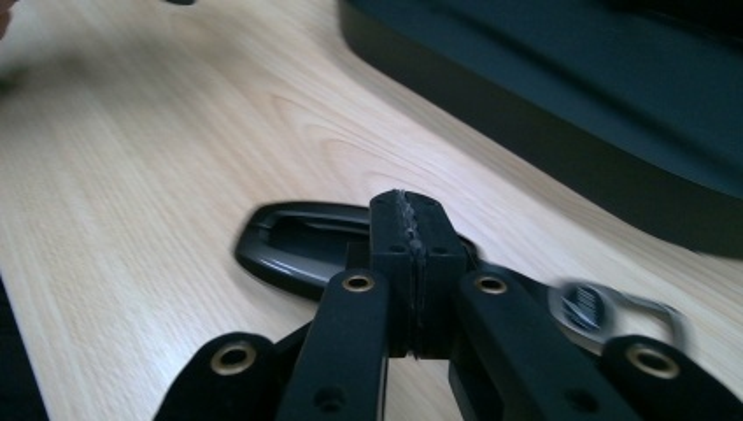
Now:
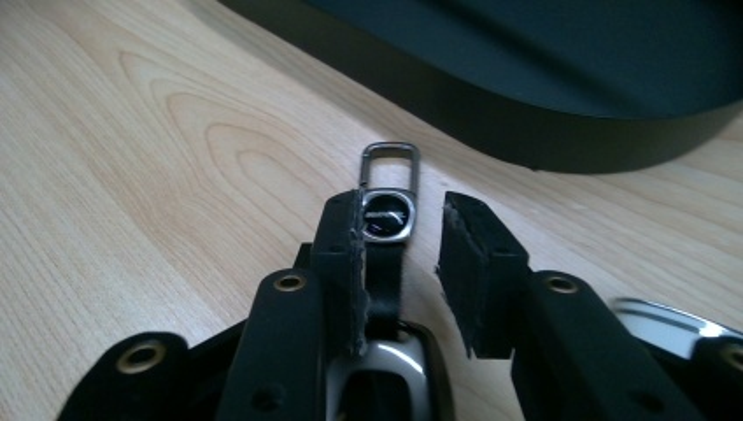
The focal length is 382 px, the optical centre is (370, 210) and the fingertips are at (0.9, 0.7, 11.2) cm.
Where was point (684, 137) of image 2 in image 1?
out of view
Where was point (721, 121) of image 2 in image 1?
out of view
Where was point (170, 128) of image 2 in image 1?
[328, 172]
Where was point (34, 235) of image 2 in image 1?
[202, 260]
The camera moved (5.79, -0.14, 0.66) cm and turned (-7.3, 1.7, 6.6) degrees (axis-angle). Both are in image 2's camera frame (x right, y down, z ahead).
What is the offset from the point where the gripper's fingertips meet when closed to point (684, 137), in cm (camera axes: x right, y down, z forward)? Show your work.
Same point in image 1: out of view, so can't triangulate
Estimated depth ≈ 12.0 cm
Right of the camera = (x - centre x) · depth / focal length = (684 - 370) · 12.0 / 382 = 9.9 cm
Down from the camera = (y - centre y) · depth / focal length = (137 - 210) · 12.0 / 382 = -2.3 cm
From the fingertips = (right, down, depth) - fingertips = (9.9, -2.3, 12.0) - (0.9, 0.7, 11.2) = (9.0, -3.0, 0.8) cm
Between the fingers? no
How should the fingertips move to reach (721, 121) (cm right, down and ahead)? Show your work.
Same point in image 1: out of view, so can't triangulate
Estimated depth ≈ 12.0 cm
Right of the camera = (x - centre x) · depth / focal length = (721 - 370) · 12.0 / 382 = 11.0 cm
Down from the camera = (y - centre y) · depth / focal length = (121 - 210) · 12.0 / 382 = -2.8 cm
From the fingertips = (right, down, depth) - fingertips = (11.0, -2.8, 12.0) - (0.9, 0.7, 11.2) = (10.1, -3.5, 0.8) cm
Between the fingers? no
